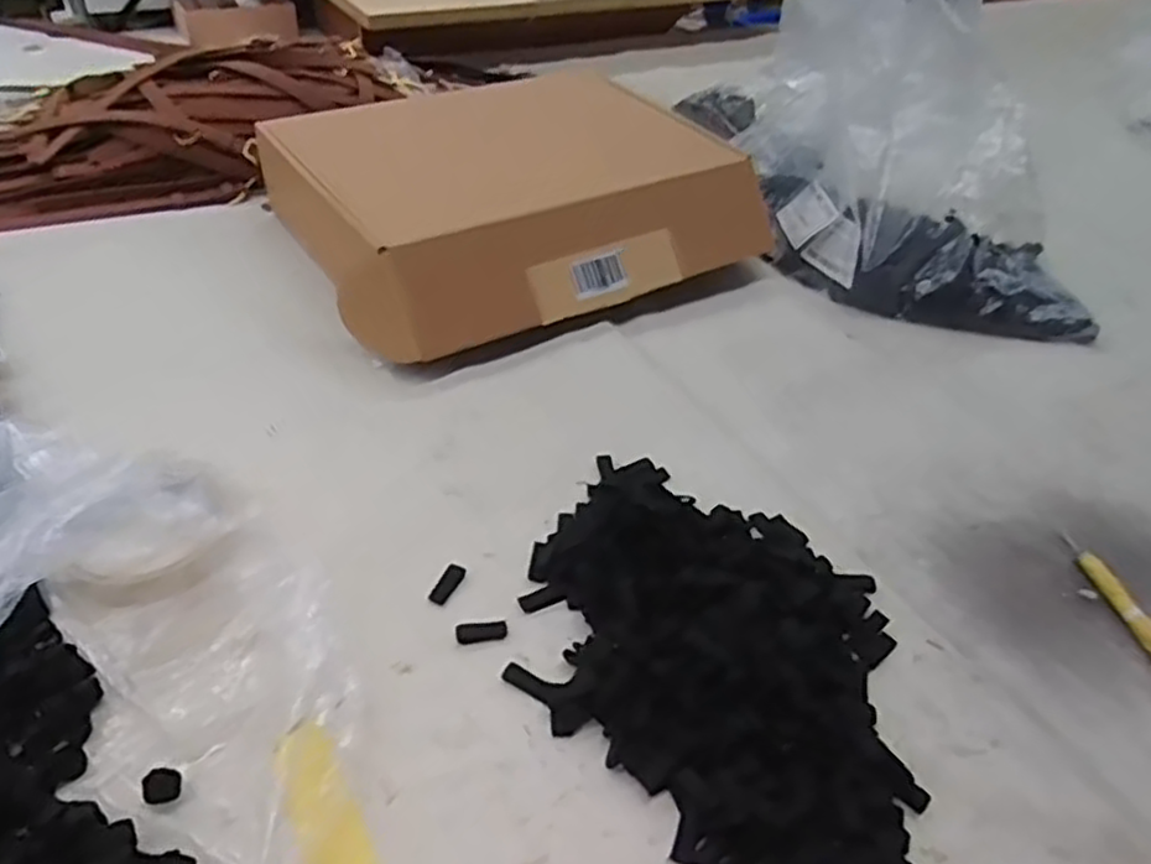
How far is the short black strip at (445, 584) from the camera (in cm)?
46.0
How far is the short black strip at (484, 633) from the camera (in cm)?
43.7
